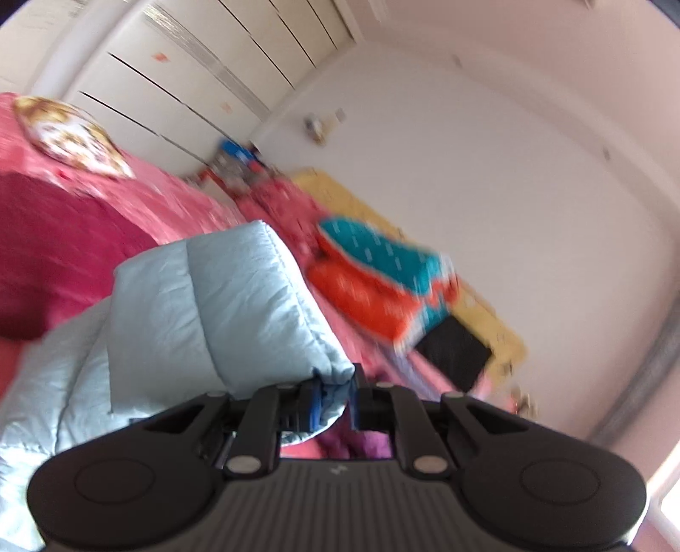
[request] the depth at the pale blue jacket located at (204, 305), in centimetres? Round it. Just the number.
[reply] 14
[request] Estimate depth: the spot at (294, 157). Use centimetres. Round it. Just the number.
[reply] 224
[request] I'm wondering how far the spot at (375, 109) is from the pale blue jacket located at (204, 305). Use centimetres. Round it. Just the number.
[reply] 246
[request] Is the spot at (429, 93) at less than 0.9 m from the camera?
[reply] no
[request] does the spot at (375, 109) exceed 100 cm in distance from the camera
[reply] yes
